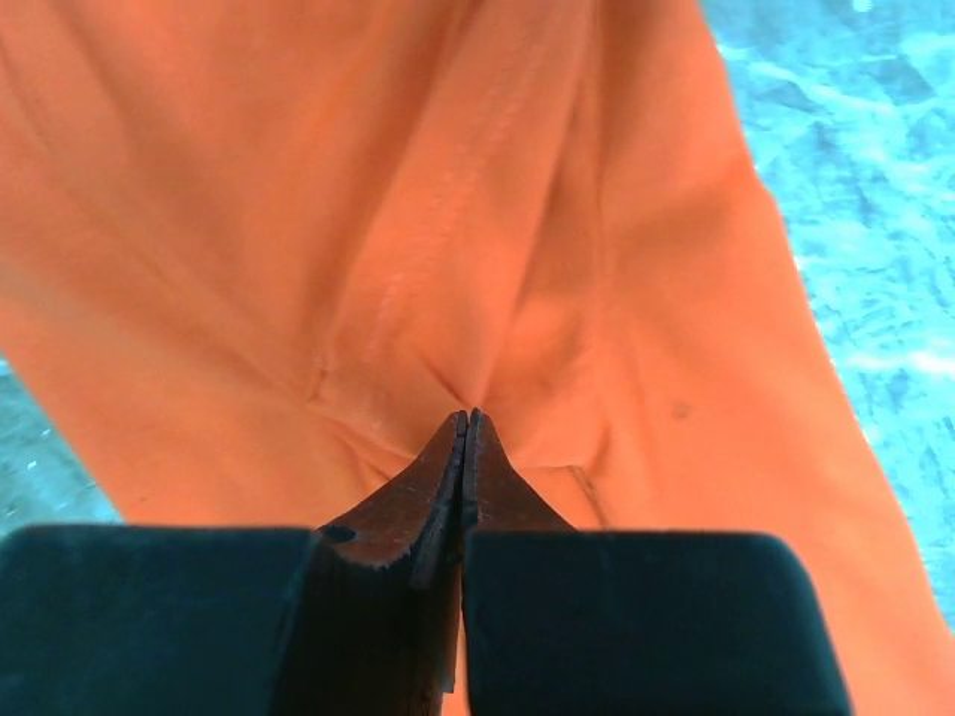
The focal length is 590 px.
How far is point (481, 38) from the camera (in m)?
0.164
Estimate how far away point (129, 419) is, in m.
0.176
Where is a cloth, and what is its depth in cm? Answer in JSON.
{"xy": [303, 230], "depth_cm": 17.2}
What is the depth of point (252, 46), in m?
0.165
